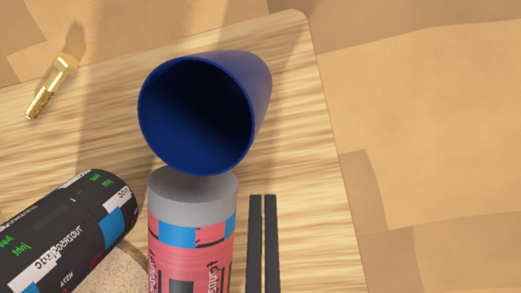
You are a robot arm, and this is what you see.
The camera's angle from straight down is 25°.
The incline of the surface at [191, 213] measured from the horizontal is 20°.
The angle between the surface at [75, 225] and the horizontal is 90°.
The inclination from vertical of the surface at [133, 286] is 90°.
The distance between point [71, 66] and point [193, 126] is 9cm.
